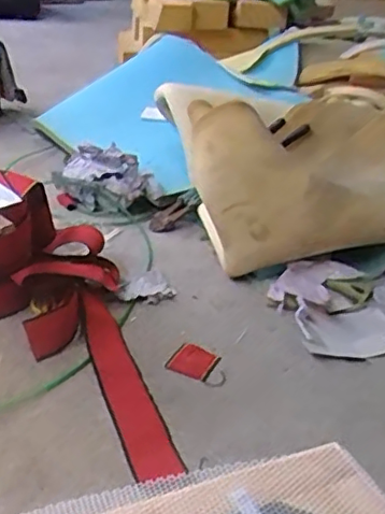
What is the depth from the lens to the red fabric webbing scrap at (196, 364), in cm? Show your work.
Edge pixels: (174, 352), (212, 371)
Actual size across the line of sight ~ 9.2 cm
Apparent size = sqrt((212 - 174)**2 + (371 - 352)**2) = 42 px
Focal length ~ 640 px
Depth = focal length * actual size / apparent size = 640 * 9.2 / 42 = 140.2 cm
